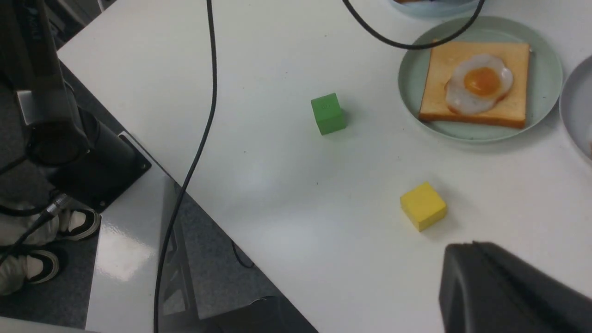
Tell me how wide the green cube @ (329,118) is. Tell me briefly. In reality, the green cube @ (329,118) is 35 mm wide.
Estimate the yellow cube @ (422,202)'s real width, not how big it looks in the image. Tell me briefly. Width-wise, the yellow cube @ (422,202) comes in at 40 mm.
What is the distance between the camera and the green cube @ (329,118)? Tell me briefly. The green cube @ (329,118) is at a depth of 529 mm.
